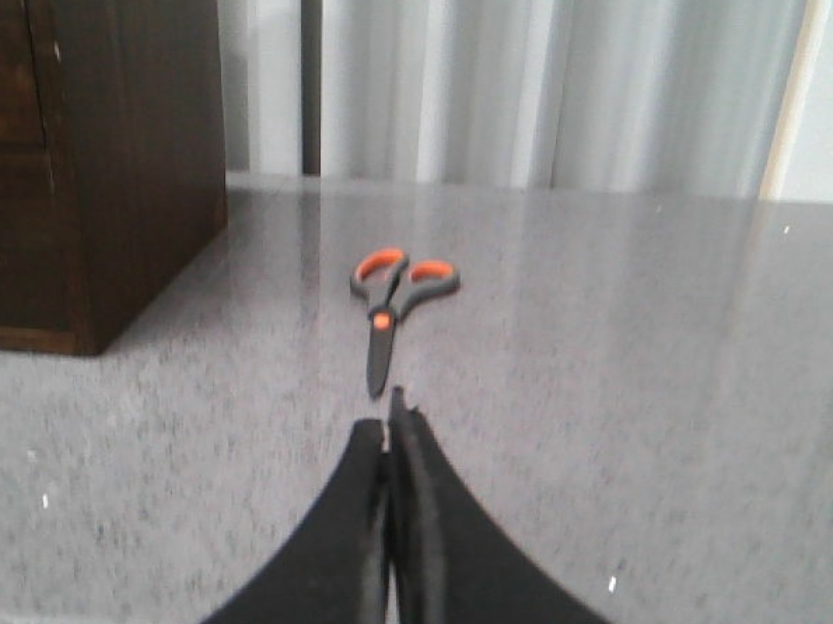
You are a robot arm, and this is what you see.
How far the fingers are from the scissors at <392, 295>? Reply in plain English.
The distance separating the scissors at <392, 295> from the fingertips is 363 millimetres.
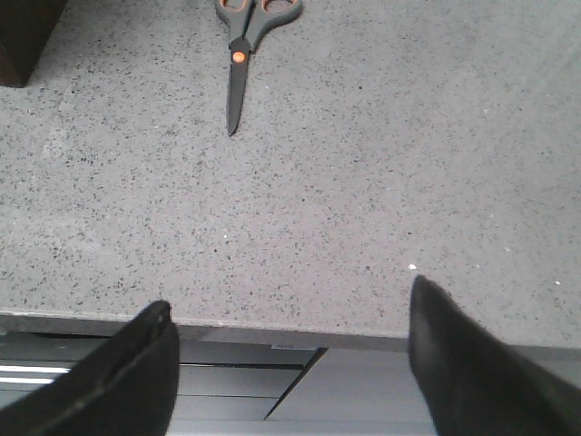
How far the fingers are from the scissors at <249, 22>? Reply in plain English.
The distance separating the scissors at <249, 22> from the fingertips is 358 millimetres.
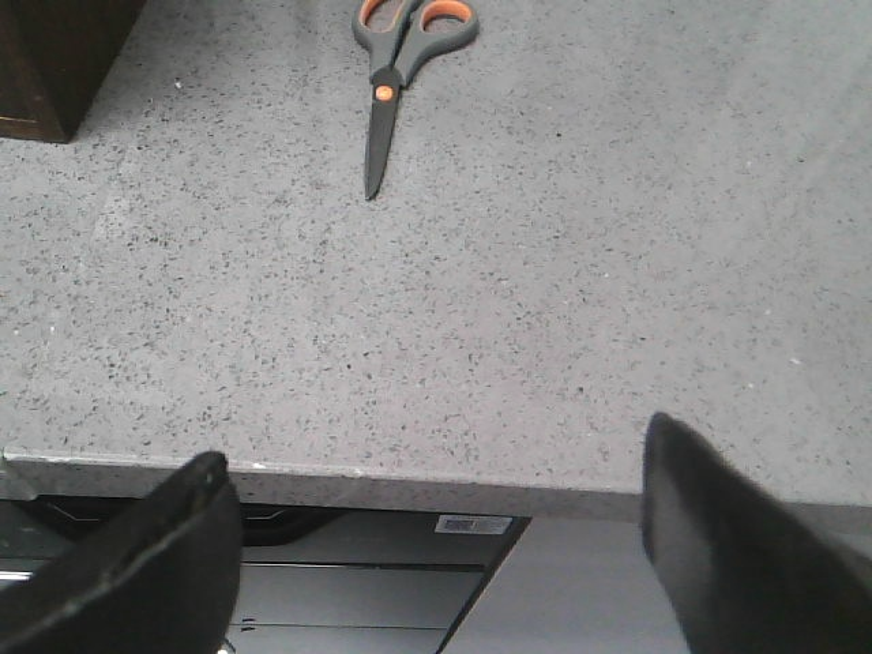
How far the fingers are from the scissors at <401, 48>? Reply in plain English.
The distance separating the scissors at <401, 48> from the fingertips is 364 millimetres.
